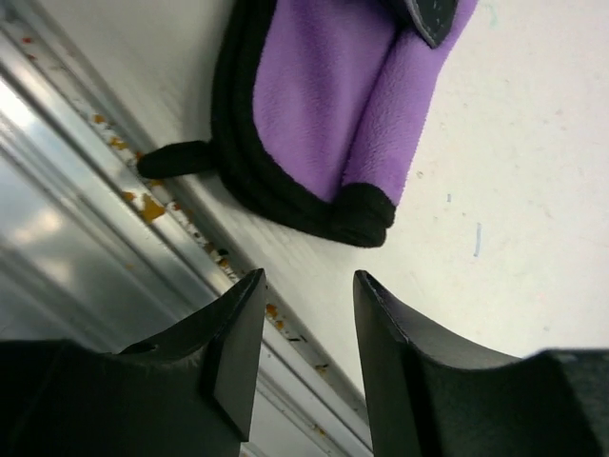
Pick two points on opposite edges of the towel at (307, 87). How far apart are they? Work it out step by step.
True size ≈ 9.8 cm
Edges: (220, 54), (421, 131)
Size in the image = √((421 − 220)² + (131 − 54)²) = 215 px
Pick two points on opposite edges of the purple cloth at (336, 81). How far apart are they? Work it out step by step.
True size ≈ 8.1 cm
Edges: (261, 60), (427, 108)
Size in the image = √((427 − 261)² + (108 − 60)²) = 173 px
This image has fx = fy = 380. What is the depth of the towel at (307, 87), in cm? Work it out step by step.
Depth = focal length × true size ÷ size in the image = 380 × 9.8 ÷ 215 = 17.3 cm
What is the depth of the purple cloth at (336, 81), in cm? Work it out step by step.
Depth = focal length × true size ÷ size in the image = 380 × 8.1 ÷ 173 = 17.8 cm
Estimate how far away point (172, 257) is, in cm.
16.5
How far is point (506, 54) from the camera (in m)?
0.26
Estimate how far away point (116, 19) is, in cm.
14.5
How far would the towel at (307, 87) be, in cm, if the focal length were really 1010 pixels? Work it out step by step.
Depth = focal length × true size ÷ size in the image = 1010 × 9.8 ÷ 215 = 46.0 cm
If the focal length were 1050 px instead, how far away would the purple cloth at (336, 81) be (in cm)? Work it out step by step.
Depth = focal length × true size ÷ size in the image = 1050 × 8.1 ÷ 173 = 49.2 cm
